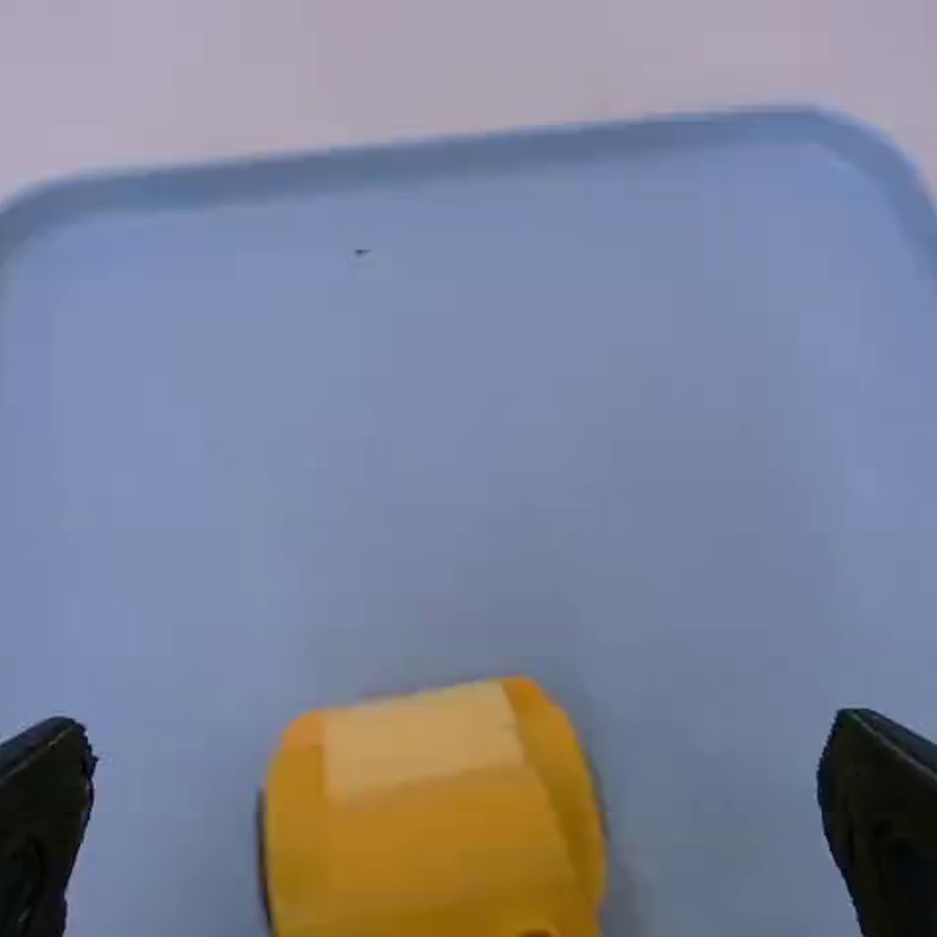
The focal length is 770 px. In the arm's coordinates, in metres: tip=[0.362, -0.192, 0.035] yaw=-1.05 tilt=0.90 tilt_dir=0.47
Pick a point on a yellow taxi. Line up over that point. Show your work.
Yellow taxi: at (438, 840)
Spot straight below the gripper: (448, 781)
Error right in the image: about -0.002 m
Error up in the image: about -0.009 m
Image right, in the arm's axes = (cos(yaw), sin(yaw)) = (cos(-1.05), sin(-1.05)) = (0.498, -0.867)
Image up, in the arm's axes = (-sin(yaw), cos(yaw)) = (0.867, 0.498)
Move = error right * image right + error up * image up = -0.002 * (0.498, -0.867) + (-0.009) * (0.867, 0.498) = (-0.009, -0.003) m
Goal = tip + move = (0.362, -0.192) + (-0.009, -0.003) = (0.353, -0.195) m
Distance to move = sqrt((-0.009)^2 + (-0.003)^2) = 0.009 m
Lined up before the move (within 0.02 m)? 0.009 < 0.02, so yes
